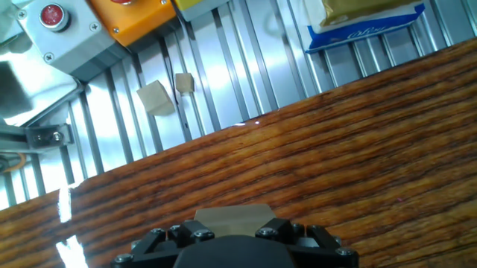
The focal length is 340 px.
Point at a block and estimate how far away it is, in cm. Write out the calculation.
Location: (153, 94)
Edge pixels: (148, 85), (163, 115)
Size in the image = √((163 − 148)² + (115 − 85)²) = 34 px
True size ≈ 4.2 cm
Distance = focal length × true size / size in the image = 340 × 4.2 / 34 = 42.0 cm
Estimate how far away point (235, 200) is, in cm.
42.5
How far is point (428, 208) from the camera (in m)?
0.417
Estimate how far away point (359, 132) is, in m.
0.429
